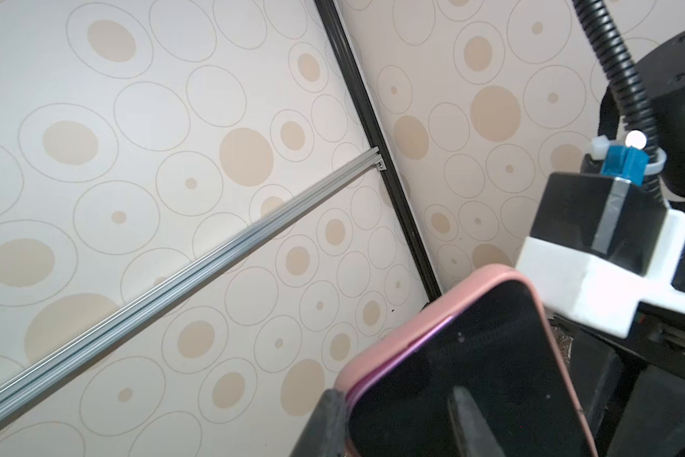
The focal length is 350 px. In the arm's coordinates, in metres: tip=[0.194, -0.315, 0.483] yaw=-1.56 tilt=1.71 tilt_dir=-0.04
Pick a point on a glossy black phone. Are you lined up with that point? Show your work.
Glossy black phone: at (493, 355)
Where the gripper would land, going straight down: (398, 424)
Offset right in the picture ≈ 0.031 m
Offset up in the picture ≈ 0.018 m
Picture right, in the arm's axes = (cos(yaw), sin(yaw)) = (cos(-1.56), sin(-1.56)) = (0.011, -1.000)
Picture up, in the arm's axes = (-sin(yaw), cos(yaw)) = (1.000, 0.011)
Move = offset right * picture right + offset up * picture up = 0.031 * (0.011, -1.000) + 0.018 * (1.000, 0.011) = (0.018, -0.031) m
Target = tip + move = (0.194, -0.315) + (0.018, -0.031) = (0.212, -0.346) m
Distance to move = sqrt(0.018^2 + (-0.031)^2) = 0.036 m
Lined up (within 0.02 m)? 0.036 >= 0.02, so no
